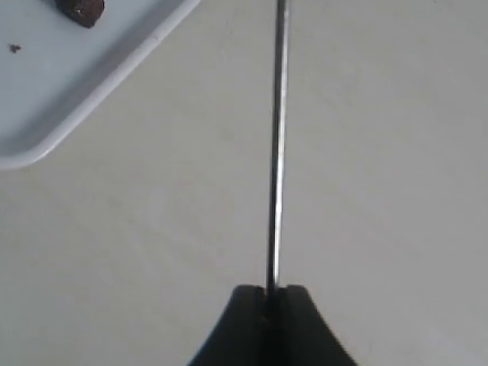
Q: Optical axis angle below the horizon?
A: About 70 degrees.
